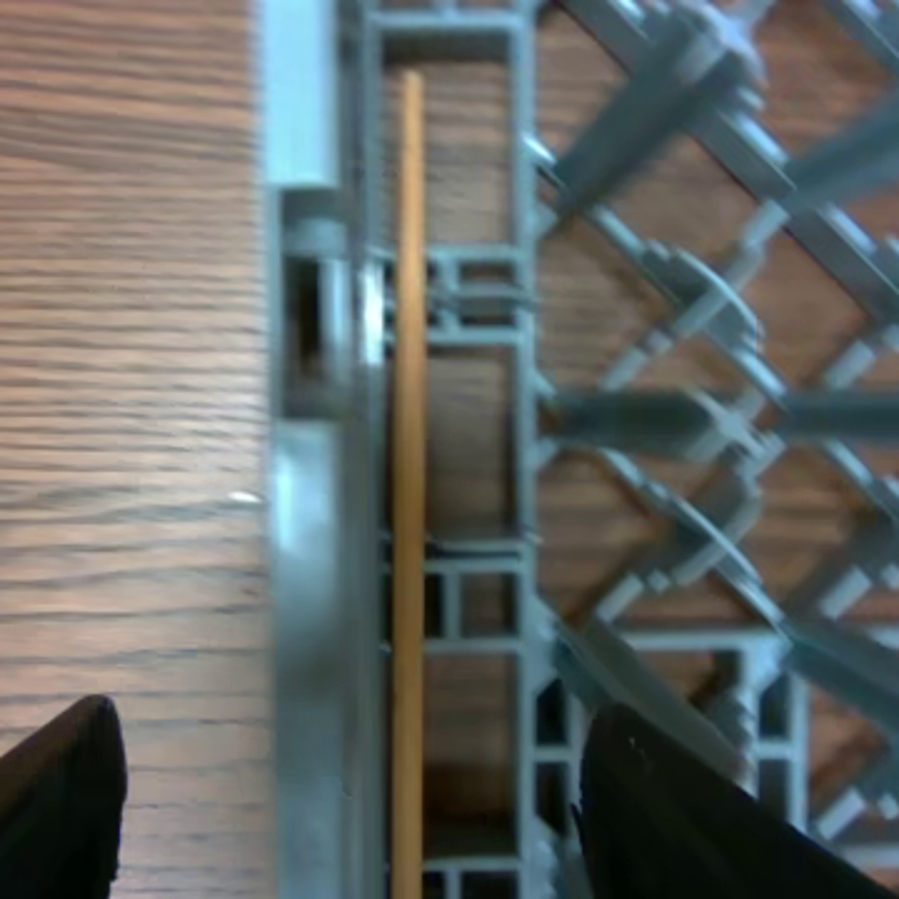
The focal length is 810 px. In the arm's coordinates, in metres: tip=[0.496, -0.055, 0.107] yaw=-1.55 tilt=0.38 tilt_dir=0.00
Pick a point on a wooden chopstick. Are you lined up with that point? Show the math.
Wooden chopstick: at (410, 400)
Spot straight below the gripper: (348, 716)
Error right in the picture ≈ 0.014 m
Error up in the picture ≈ 0.041 m
Picture right, in the arm's axes = (cos(yaw), sin(yaw)) = (cos(-1.55), sin(-1.55)) = (0.021, -1.000)
Picture up, in the arm's axes = (-sin(yaw), cos(yaw)) = (1.000, 0.021)
Move = error right * picture right + error up * picture up = 0.014 * (0.021, -1.000) + 0.041 * (1.000, 0.021) = (0.041, -0.013) m
Goal = tip + move = (0.496, -0.055) + (0.041, -0.013) = (0.537, -0.068) m
Distance to move = sqrt(0.041^2 + (-0.013)^2) = 0.043 m
Lined up (within 0.02 m)? 0.043 >= 0.02, so no
